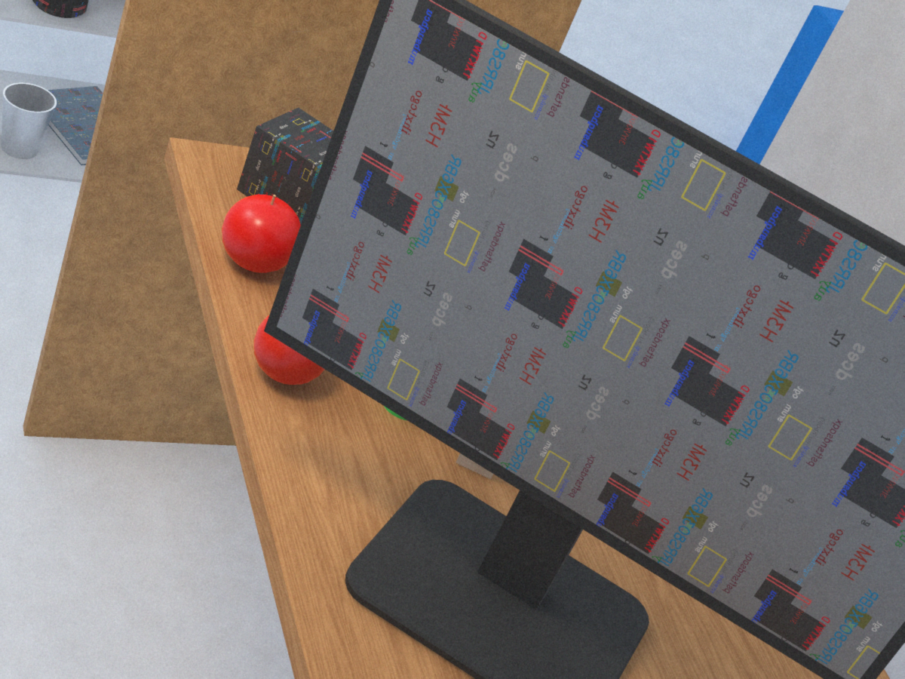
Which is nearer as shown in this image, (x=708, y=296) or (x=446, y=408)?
(x=708, y=296)

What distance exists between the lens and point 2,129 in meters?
2.61

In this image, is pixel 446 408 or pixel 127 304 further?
pixel 127 304

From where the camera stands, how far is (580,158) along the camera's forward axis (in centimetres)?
102.5

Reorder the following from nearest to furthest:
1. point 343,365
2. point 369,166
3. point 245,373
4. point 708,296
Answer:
point 708,296 < point 369,166 < point 343,365 < point 245,373

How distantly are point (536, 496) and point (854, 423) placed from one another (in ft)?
0.83

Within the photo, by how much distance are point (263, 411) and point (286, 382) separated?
0.04m

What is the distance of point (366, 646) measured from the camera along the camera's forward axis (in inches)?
45.26

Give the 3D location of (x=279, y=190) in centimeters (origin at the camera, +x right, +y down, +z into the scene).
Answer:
(-17.0, -14.6, 152.2)

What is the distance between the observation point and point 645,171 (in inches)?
39.71

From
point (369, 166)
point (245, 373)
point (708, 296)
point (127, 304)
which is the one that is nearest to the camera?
point (708, 296)

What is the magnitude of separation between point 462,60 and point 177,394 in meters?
1.24

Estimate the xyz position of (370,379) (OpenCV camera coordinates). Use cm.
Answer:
(-6.2, 3.1, 118.4)

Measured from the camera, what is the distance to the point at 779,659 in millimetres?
1293

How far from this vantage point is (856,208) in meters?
1.69

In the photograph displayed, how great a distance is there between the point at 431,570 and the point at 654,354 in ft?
0.91

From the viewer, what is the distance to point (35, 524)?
6.678ft

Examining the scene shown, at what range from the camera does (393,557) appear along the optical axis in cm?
121.6

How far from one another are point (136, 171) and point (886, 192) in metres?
0.89

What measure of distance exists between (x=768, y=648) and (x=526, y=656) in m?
0.24

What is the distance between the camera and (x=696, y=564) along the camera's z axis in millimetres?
1127

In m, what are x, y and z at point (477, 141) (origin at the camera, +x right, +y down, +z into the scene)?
(0.017, -0.134, 1.053)

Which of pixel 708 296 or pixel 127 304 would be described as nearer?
pixel 708 296
